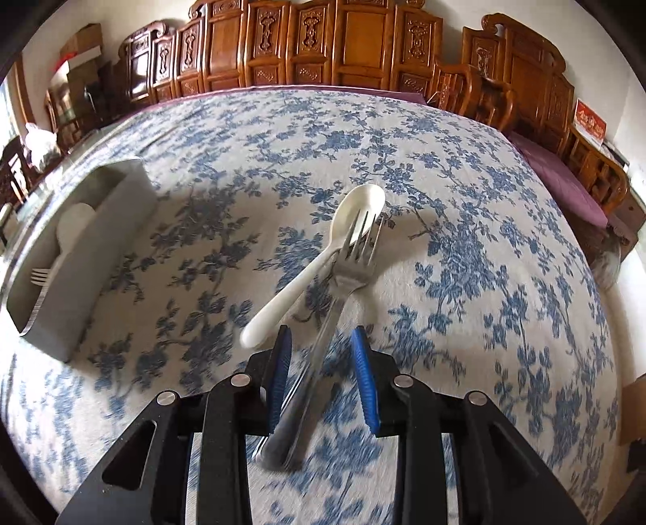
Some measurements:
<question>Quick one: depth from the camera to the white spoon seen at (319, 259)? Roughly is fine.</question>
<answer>17 cm</answer>
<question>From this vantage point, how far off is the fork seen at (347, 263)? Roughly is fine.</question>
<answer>17 cm</answer>
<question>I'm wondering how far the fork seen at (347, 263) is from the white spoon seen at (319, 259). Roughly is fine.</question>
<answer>2 cm</answer>
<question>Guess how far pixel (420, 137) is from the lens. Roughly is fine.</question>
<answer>32 cm</answer>
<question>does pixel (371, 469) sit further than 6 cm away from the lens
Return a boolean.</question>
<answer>true</answer>
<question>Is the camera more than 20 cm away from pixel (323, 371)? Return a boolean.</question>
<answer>false</answer>
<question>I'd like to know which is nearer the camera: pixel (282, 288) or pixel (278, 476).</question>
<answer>pixel (278, 476)</answer>
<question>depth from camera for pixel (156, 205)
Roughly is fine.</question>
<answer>22 cm</answer>
